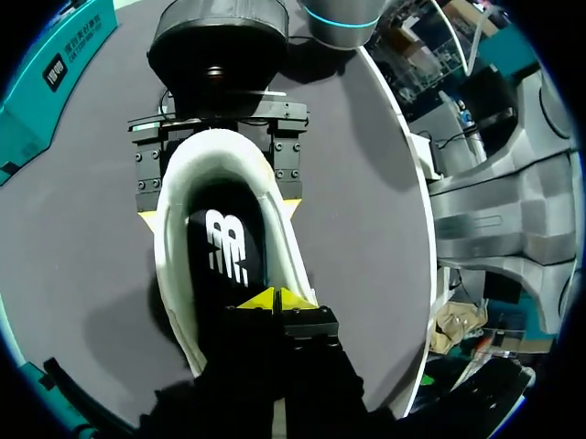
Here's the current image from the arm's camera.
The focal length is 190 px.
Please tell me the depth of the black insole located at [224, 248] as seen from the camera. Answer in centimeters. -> 13.8 cm
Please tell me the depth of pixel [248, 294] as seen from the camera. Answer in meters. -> 0.139 m
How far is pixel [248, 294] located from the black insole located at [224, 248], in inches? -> 1.6 in
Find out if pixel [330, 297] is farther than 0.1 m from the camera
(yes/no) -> Yes
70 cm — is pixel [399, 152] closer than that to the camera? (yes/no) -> Yes
